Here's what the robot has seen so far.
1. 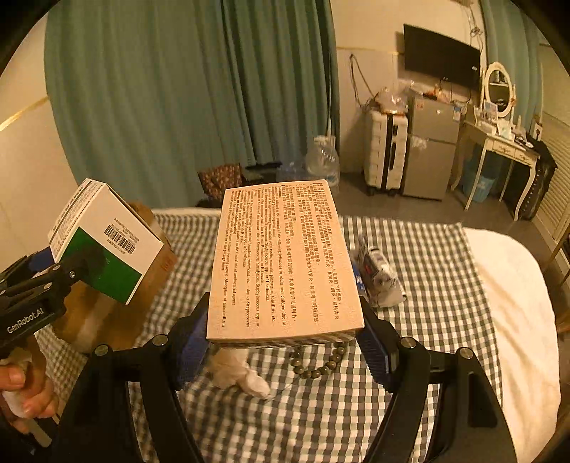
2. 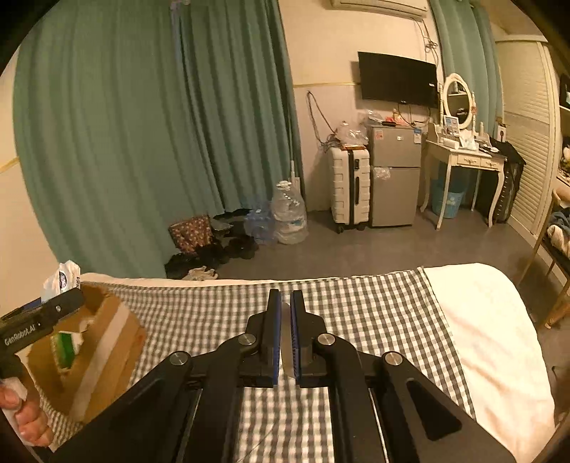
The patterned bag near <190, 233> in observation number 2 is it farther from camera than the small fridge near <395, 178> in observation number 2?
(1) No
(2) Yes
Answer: (2)
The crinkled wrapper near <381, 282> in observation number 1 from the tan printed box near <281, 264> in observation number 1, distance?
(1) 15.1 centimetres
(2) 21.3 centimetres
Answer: (2)
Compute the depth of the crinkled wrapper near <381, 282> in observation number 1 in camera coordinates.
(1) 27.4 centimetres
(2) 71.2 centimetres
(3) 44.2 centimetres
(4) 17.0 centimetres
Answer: (1)
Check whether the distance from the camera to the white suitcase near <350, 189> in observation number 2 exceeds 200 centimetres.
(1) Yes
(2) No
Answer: (2)
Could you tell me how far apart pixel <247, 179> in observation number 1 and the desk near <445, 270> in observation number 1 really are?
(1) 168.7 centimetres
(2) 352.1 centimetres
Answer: (1)
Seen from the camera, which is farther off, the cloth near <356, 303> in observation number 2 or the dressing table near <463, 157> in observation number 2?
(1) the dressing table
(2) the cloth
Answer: (1)
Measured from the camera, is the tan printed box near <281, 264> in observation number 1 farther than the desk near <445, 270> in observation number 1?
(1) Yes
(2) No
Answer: (2)
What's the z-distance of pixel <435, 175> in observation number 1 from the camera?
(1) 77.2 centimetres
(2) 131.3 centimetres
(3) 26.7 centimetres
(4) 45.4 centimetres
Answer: (2)
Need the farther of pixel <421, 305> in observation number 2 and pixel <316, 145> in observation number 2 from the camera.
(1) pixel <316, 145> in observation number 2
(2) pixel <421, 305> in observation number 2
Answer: (1)
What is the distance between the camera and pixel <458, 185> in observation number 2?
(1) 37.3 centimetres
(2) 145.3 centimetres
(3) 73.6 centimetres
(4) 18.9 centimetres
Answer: (2)
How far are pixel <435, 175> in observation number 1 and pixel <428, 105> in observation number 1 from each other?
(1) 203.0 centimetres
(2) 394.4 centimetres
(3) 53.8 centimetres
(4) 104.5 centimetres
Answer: (3)
